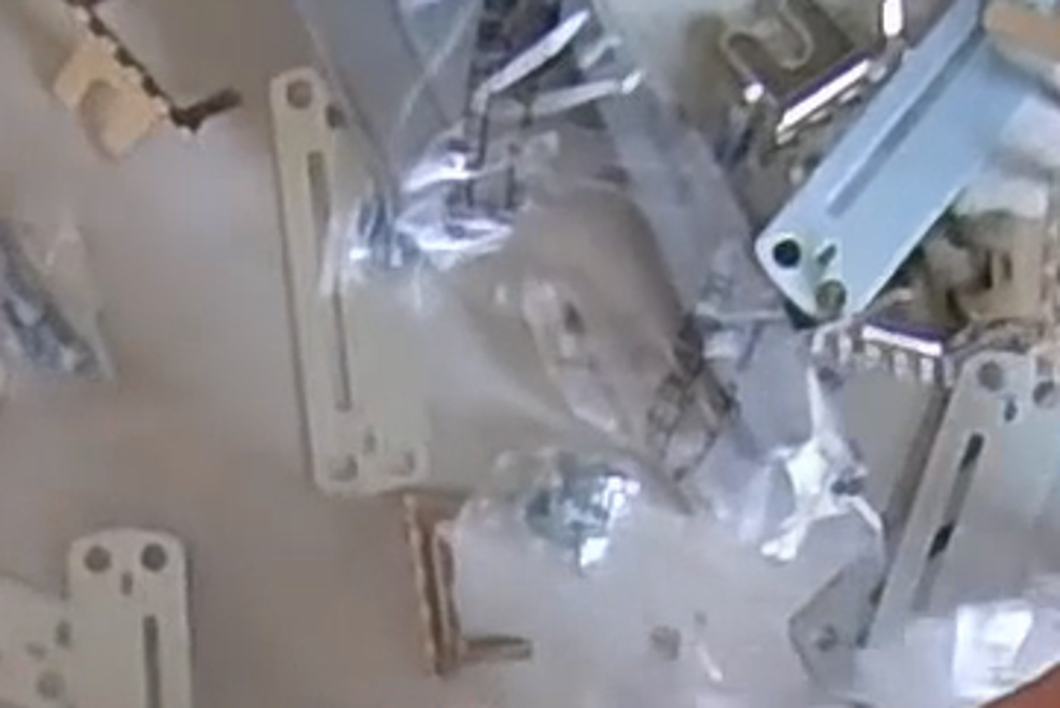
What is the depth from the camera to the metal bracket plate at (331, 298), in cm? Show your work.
Edge pixels: (315, 71), (364, 497)
True size across the line of sight ≈ 9.6 cm
Size in the image = √((364 − 315)² + (497 − 71)²) = 429 px
Focal length ≈ 2030 px
Depth = focal length × true size / size in the image = 2030 × 9.6 / 429 = 45.4 cm
